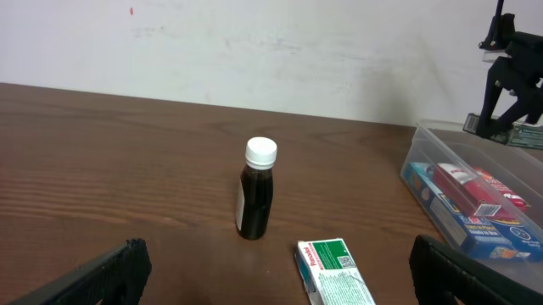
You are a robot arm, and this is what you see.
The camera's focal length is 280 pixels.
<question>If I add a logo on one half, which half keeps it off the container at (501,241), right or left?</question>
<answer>left</answer>
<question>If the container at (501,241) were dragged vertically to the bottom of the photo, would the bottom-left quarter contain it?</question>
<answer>no</answer>
